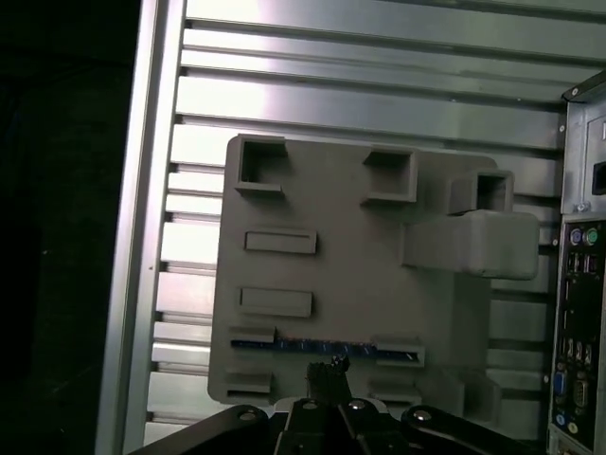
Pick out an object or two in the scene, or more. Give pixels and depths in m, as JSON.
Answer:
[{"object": "grey holder", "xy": [361, 265], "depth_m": 0.293}]

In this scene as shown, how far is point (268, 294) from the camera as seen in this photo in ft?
0.927

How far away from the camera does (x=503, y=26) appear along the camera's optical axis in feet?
1.010

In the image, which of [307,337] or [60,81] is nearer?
[307,337]

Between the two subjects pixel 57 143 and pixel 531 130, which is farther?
pixel 57 143

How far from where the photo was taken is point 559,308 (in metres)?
0.287

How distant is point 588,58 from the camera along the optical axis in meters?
0.309

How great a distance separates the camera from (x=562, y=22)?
1.014 feet

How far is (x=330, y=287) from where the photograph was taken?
29.1 centimetres

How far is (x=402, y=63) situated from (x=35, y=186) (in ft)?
3.784

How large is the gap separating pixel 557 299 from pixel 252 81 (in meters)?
0.298

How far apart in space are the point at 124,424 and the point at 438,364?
0.831ft

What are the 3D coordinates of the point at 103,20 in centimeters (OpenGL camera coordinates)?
(-57.5, 60.9, -106.8)

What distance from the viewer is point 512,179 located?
25.9 centimetres

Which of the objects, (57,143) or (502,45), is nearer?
(502,45)

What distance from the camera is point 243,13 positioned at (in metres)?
0.304

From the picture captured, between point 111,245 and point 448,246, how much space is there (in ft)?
3.500

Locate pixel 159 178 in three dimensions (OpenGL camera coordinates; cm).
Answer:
(-11.5, 4.2, -29.9)
